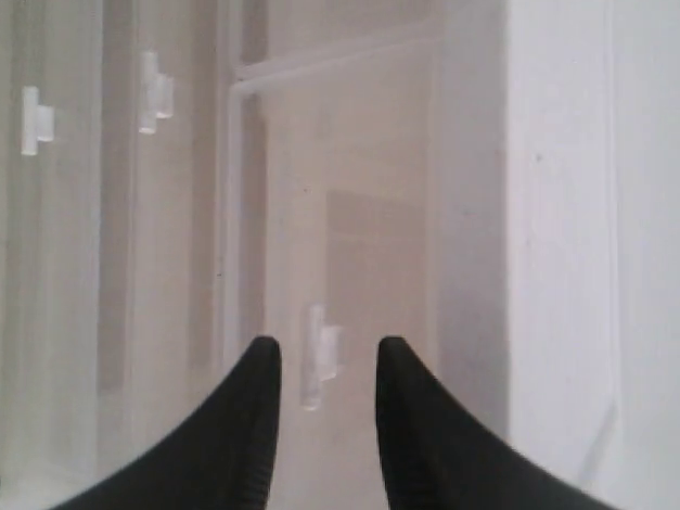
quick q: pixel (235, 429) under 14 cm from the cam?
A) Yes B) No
A) Yes
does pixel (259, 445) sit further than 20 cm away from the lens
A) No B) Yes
A) No
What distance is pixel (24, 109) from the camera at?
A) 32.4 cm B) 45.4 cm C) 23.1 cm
C) 23.1 cm
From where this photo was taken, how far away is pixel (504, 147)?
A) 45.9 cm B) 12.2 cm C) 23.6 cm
B) 12.2 cm
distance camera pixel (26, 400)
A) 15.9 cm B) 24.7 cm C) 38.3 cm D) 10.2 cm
B) 24.7 cm
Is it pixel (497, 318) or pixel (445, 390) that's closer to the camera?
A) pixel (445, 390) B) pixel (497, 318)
A) pixel (445, 390)
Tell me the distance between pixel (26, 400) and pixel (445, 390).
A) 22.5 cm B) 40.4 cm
A) 22.5 cm
